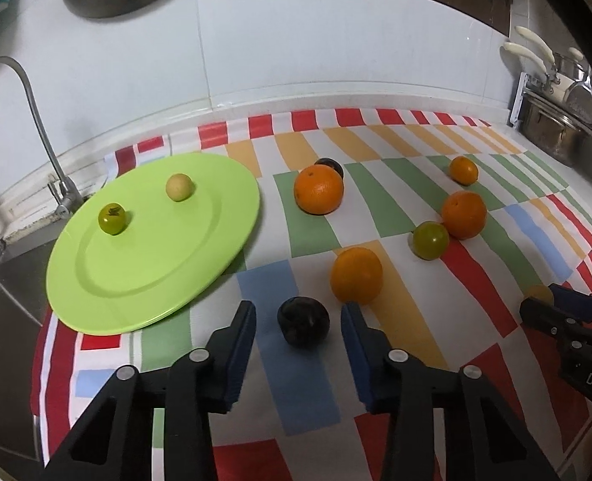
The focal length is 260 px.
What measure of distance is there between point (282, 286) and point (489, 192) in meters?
0.259

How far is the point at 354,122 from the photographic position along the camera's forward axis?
36.4 centimetres

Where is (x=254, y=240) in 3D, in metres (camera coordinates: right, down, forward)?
(-0.032, 0.000, 0.194)

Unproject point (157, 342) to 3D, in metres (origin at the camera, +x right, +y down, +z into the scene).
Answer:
(-0.086, 0.063, 0.134)

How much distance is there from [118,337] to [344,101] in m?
0.414

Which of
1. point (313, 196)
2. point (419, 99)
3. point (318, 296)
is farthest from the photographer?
point (419, 99)

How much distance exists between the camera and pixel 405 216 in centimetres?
20.7

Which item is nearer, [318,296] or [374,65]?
[318,296]

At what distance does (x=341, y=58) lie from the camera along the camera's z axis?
320 millimetres

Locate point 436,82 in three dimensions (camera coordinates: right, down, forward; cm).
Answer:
(27.5, -31.0, 37.7)

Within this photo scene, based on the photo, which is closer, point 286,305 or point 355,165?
point 286,305

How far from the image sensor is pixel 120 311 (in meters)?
0.134

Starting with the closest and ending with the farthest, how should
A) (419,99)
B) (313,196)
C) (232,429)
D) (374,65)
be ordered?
(232,429), (313,196), (374,65), (419,99)

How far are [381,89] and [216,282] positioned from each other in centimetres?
40.5

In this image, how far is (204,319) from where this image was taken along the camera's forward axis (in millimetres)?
146

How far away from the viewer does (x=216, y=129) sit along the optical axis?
0.329 metres

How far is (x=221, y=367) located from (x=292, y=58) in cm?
38.6

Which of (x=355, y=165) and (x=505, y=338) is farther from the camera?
(x=355, y=165)

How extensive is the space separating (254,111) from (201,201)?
19.1 cm

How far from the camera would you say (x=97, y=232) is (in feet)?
0.663

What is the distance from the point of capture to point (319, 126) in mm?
354

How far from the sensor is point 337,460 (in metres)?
0.088

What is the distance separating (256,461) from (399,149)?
0.345 m
